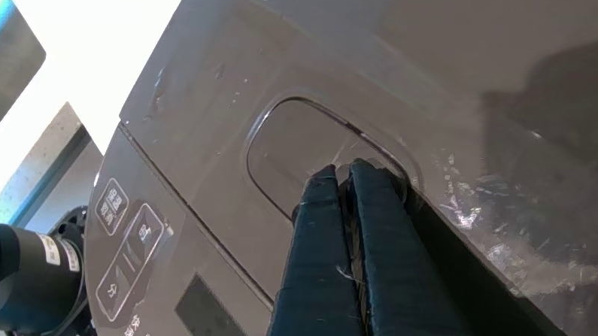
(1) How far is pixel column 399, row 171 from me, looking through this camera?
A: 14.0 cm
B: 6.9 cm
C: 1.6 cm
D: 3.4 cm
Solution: A: 14.0 cm
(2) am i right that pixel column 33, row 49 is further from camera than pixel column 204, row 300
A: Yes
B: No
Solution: A: Yes
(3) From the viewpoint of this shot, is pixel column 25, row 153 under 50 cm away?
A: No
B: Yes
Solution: A: No
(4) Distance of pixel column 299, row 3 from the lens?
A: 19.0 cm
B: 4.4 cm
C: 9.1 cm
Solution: A: 19.0 cm
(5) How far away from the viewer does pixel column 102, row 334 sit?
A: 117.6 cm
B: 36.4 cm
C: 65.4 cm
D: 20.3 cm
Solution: D: 20.3 cm
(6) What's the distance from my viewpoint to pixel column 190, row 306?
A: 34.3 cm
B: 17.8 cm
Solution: B: 17.8 cm
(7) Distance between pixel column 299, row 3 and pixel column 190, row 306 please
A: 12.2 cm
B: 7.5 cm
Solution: A: 12.2 cm
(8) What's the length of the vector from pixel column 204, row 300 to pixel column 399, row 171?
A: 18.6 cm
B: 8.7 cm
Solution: B: 8.7 cm
